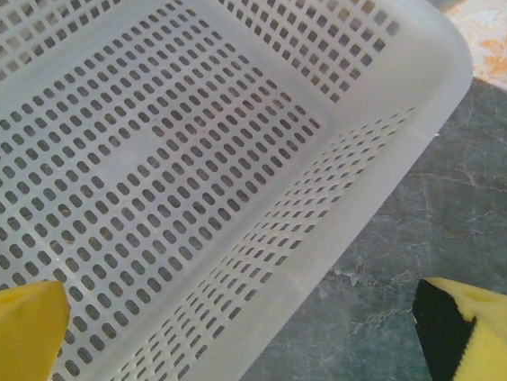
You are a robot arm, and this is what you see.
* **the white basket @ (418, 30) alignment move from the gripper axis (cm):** 10.4 right / 5.4 up
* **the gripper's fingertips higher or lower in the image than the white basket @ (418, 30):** lower
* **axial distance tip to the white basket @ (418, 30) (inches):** 6.0
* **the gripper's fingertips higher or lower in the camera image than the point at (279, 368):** higher
